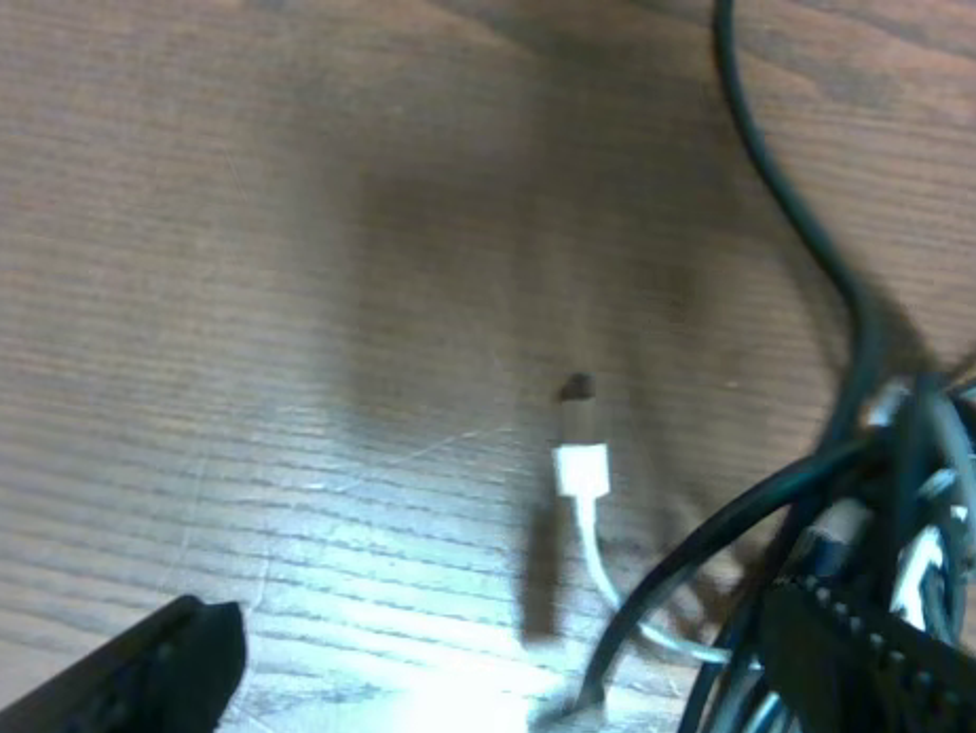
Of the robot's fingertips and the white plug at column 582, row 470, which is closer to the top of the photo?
the white plug at column 582, row 470

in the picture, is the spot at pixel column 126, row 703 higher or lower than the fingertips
lower

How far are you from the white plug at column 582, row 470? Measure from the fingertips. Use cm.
9.9 centimeters

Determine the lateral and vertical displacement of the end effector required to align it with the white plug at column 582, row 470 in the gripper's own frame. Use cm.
right 2.3 centimeters; down 3.4 centimeters

